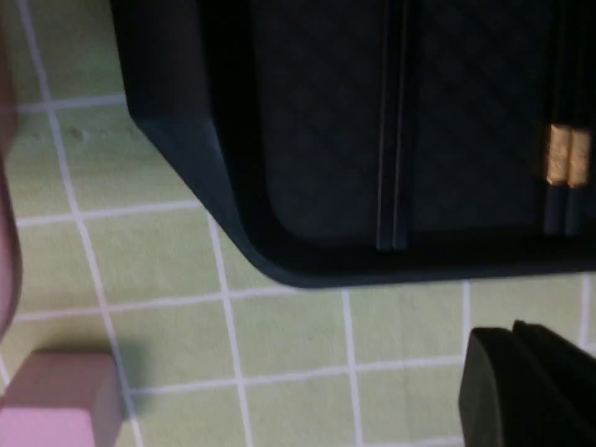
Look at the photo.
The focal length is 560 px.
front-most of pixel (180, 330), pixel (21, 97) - Pixel (21, 97).
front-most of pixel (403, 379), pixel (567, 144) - Pixel (567, 144).
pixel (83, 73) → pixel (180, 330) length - 10.5 cm.
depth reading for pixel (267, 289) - 22.4 cm.
